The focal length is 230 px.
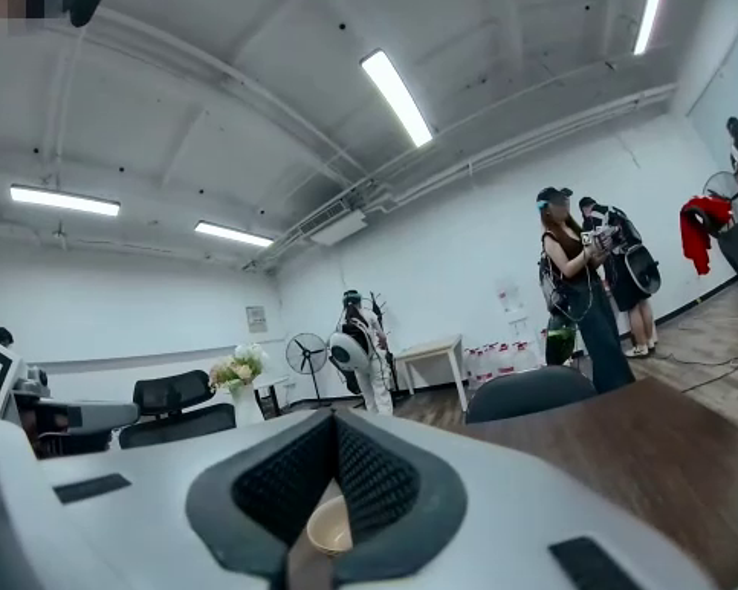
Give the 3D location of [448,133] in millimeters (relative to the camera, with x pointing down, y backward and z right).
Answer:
(-2182, -2758, 1133)

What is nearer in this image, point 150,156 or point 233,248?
point 150,156

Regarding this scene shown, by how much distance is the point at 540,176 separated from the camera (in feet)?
8.418

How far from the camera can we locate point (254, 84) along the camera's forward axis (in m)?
1.485

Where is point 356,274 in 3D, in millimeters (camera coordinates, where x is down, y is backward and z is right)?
(-347, -3891, -202)

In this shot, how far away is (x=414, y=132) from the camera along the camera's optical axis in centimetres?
201.2

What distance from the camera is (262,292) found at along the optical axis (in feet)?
14.410

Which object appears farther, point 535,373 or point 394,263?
point 394,263

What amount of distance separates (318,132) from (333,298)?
264.3cm

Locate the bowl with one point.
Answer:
[329,525]

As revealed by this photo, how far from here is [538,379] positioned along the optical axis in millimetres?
627

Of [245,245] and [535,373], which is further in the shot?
[245,245]

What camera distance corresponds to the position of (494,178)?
2.866 meters

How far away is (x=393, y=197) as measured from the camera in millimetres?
3109

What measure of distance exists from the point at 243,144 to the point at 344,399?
4016mm

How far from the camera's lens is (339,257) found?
13.378 feet

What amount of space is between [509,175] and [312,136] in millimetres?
2632

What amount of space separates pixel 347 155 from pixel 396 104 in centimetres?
123.3
